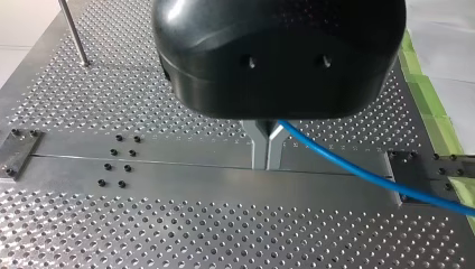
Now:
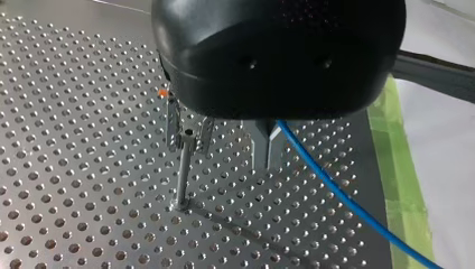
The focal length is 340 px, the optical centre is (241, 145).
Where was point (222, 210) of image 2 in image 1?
out of view
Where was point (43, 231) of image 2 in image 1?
out of view
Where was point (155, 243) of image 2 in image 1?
out of view
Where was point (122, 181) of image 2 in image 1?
out of view
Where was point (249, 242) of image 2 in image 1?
out of view
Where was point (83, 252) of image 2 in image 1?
out of view
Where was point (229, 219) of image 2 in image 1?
out of view
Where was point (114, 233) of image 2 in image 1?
out of view
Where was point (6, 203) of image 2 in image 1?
out of view
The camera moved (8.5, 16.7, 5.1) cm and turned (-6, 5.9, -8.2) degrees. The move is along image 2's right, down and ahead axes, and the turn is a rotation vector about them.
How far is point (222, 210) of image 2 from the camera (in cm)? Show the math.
Match in image 1: out of view, so can't triangulate
Depth ≈ 34.8 cm
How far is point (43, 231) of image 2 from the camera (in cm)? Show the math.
Match in image 1: out of view, so can't triangulate
Depth ≈ 30.4 cm
